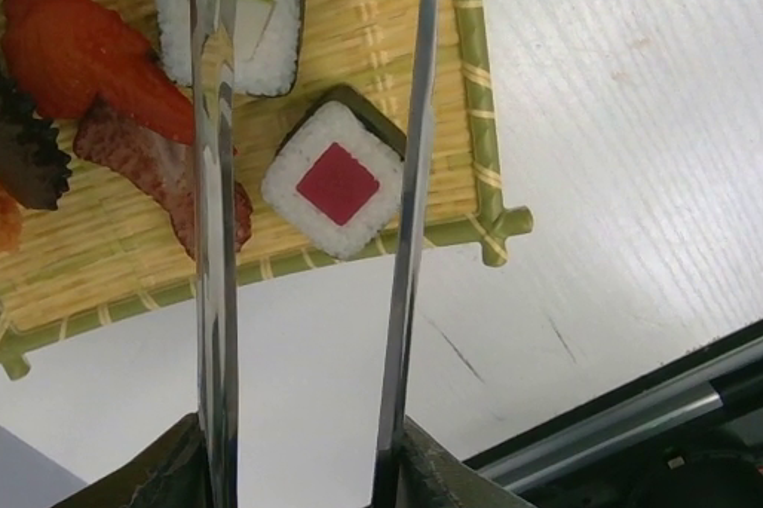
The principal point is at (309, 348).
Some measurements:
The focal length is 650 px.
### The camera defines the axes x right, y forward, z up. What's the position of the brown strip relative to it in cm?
(-5.2, 22.0, 6.6)

